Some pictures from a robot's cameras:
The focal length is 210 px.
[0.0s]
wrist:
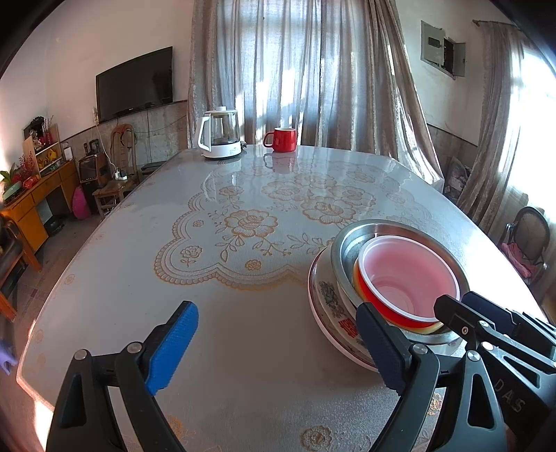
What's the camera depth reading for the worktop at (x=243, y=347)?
18.9 cm
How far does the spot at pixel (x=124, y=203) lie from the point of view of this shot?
41.9 cm
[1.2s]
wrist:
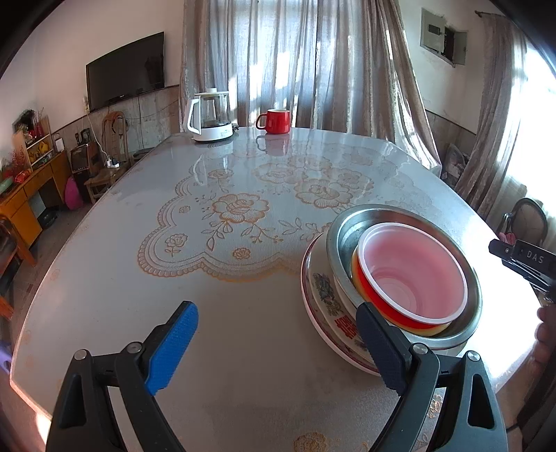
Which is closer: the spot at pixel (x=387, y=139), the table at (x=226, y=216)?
the table at (x=226, y=216)
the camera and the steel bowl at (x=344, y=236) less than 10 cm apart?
nope
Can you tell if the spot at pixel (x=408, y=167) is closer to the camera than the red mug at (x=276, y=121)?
yep
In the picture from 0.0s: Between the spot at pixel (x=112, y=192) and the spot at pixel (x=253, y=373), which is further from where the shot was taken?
the spot at pixel (x=112, y=192)
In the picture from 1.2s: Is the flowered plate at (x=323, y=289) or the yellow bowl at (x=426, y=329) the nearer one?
the yellow bowl
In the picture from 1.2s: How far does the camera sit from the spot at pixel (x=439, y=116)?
163.1 cm
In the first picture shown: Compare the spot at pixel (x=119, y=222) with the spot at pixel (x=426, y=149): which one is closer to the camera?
the spot at pixel (x=119, y=222)
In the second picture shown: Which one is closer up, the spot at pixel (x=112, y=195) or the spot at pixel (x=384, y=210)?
the spot at pixel (x=384, y=210)
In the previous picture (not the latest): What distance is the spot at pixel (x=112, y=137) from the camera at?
153.5 cm
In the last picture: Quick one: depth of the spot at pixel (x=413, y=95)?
125.6 cm
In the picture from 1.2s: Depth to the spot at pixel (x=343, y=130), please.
161.9 cm
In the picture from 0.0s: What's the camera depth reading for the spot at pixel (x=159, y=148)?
177.0 cm
